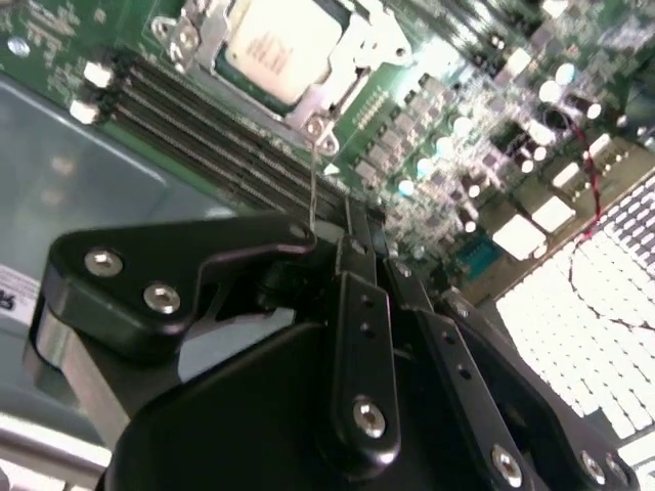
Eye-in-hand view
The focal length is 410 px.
Checking: how far is the point at <216, 451> from my camera right now? Answer in a sentence. -> The depth of the point at <216, 451> is 0.056 m.
depth check: the point at <611, 397> beyond the point at <404, 157>? -> No
Seen from the camera, which is farther off, the point at <376, 381> or the point at <625, 409>? Answer in a sentence. -> Of the two, the point at <376, 381> and the point at <625, 409>, the farther is the point at <625, 409>.
Camera-to-point at <613, 147> range? Answer in a sentence. -> From where the picture was taken, the point at <613, 147> is about 0.192 m away.
How far apart are the point at <216, 451> and the point at <613, 147> in real space, point to point? Answer in a sentence. -> The segment joining the point at <216, 451> and the point at <613, 147> has a length of 0.219 m.
How far does the point at <625, 409> sit from the point at <376, 381>? Answer in a sentence. -> distance from the point at <376, 381> to the point at <625, 409> is roughly 0.124 m
Quick check: how far is the point at <611, 397> from the point at <404, 260>? Answer in a sentence. -> The 3D distance between the point at <611, 397> and the point at <404, 260> comes to 0.125 m.
the depth at the point at <404, 260>? Answer in a sentence. -> From the lens, the point at <404, 260> is about 0.248 m away.
